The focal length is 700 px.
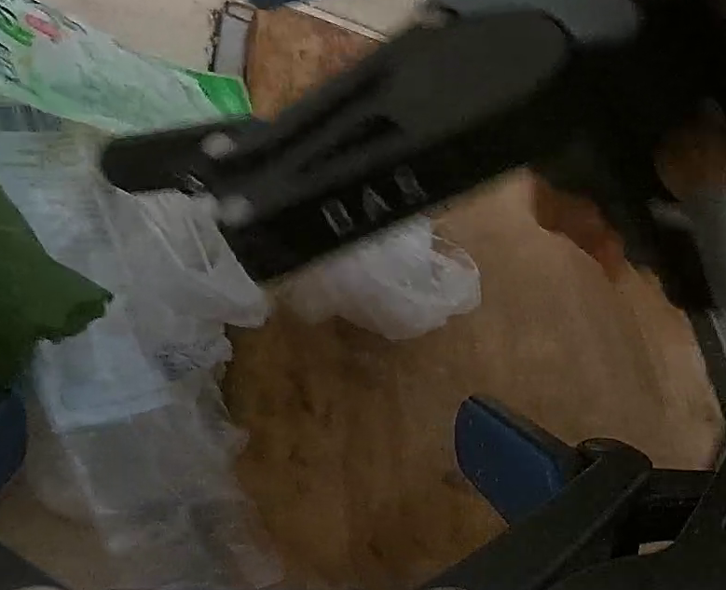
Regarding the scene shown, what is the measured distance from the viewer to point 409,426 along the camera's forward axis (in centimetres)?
25.6

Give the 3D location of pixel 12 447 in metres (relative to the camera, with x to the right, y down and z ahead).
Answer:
(-0.066, 0.031, 0.119)

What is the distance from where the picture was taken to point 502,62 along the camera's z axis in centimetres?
13.9

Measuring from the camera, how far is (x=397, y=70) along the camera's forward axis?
14.8 cm

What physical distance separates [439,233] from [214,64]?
160mm

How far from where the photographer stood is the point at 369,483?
0.232 metres

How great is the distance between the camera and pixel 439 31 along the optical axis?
153 millimetres

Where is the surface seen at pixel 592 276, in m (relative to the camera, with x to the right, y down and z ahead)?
(0.132, -0.009, 0.384)

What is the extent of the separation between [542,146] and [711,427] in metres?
0.294

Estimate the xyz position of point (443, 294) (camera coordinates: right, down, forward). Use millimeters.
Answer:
(32, 0, 273)

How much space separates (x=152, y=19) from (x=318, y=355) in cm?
24.8

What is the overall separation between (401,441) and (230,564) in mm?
82

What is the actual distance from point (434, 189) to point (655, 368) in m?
0.284

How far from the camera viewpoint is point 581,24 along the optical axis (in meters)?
0.136

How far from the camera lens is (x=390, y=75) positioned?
148 millimetres

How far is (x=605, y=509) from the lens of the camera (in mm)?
82

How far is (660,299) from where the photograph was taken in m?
0.408

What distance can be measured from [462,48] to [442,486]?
0.521 ft
